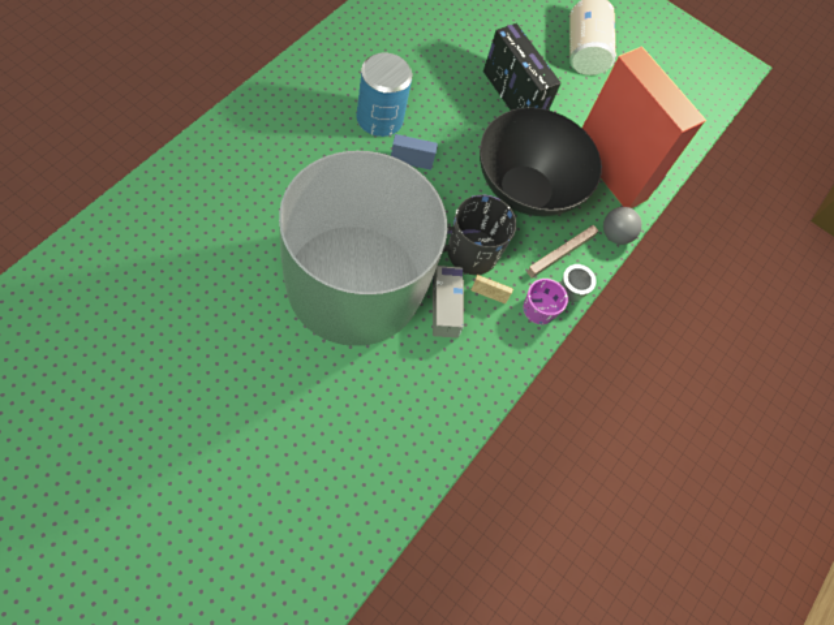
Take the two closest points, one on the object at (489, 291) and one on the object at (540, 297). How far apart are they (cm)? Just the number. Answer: 2.1
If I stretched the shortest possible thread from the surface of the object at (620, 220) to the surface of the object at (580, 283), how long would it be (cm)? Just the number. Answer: 7.7
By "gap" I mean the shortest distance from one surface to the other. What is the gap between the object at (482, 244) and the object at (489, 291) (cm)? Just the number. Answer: 1.7
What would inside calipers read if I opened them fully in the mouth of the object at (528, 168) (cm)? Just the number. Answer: 18.0
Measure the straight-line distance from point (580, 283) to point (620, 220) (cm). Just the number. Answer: 11.0
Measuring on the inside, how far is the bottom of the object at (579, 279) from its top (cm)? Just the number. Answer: 3.4
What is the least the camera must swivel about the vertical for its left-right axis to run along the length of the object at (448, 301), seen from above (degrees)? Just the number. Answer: 89
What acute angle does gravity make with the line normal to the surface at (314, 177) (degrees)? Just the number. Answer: 90
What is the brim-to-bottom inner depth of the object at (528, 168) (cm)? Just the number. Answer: 7.8
